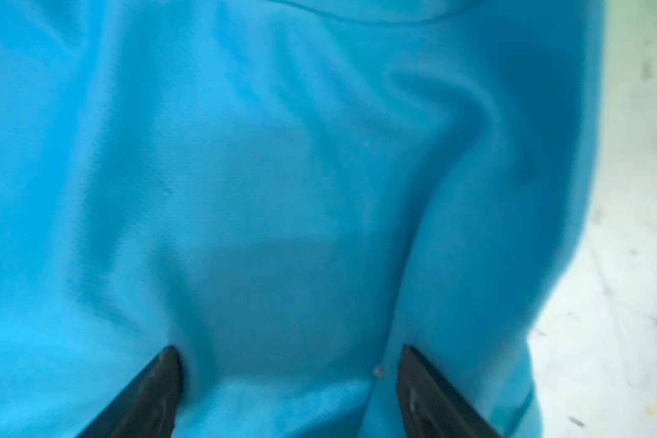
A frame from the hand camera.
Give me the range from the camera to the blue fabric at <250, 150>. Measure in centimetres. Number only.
9.0

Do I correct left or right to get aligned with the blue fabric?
left

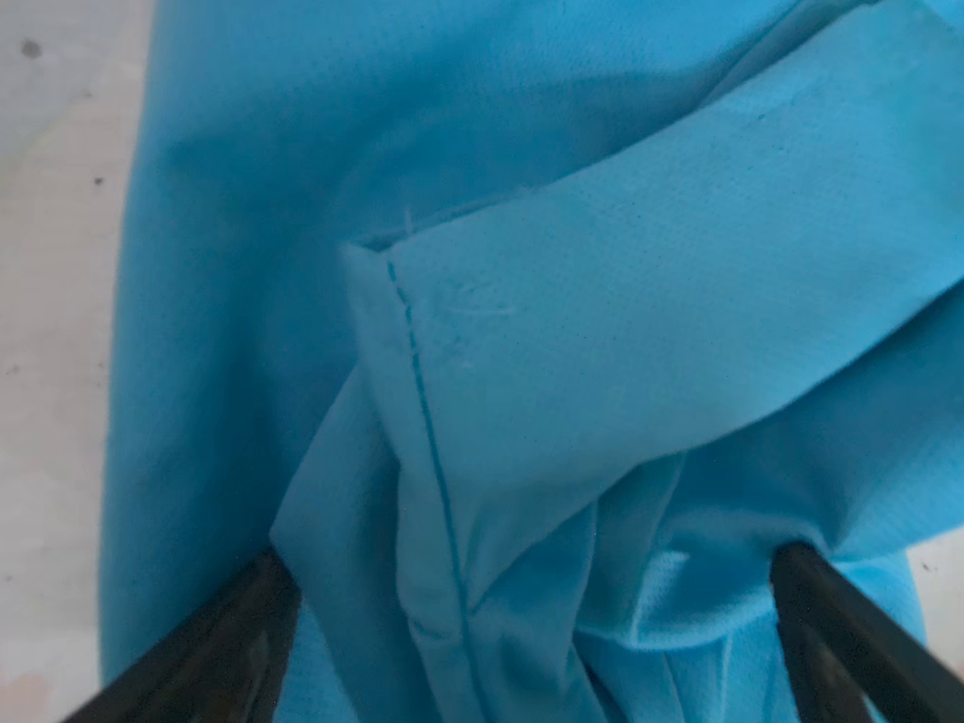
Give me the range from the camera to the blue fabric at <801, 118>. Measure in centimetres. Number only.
9.0

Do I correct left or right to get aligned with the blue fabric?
right

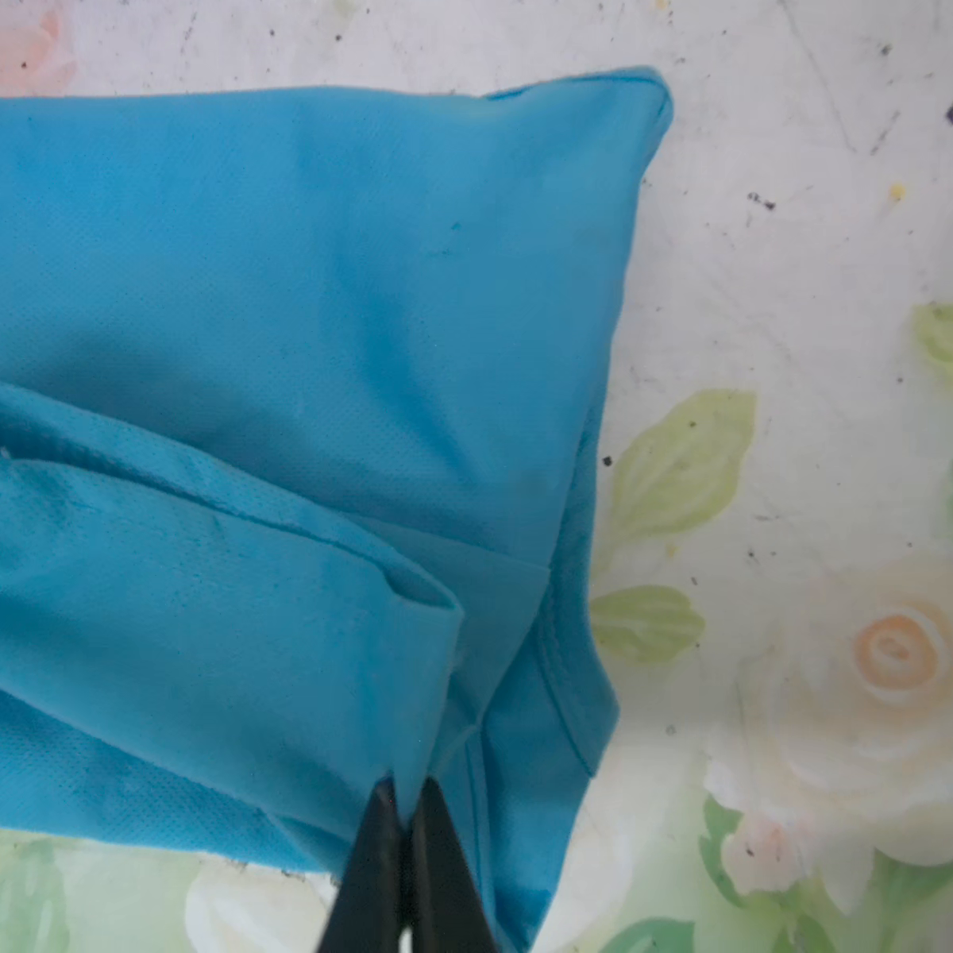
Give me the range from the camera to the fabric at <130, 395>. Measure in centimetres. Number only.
15.6

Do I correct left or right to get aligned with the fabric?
left

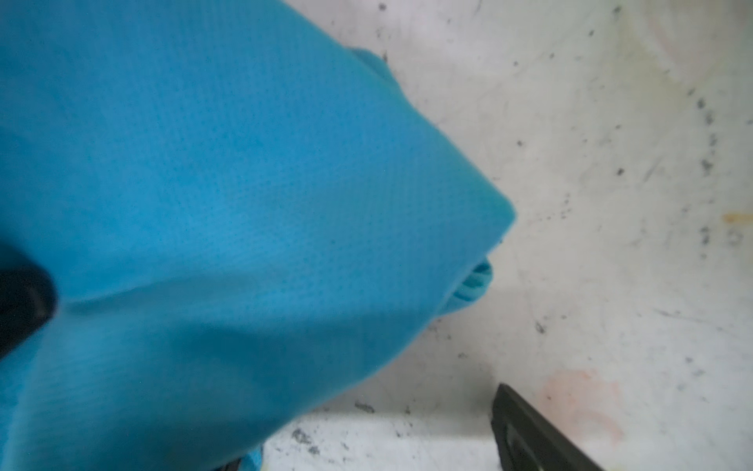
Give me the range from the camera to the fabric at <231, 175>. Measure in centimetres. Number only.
7.6

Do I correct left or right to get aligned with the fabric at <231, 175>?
left

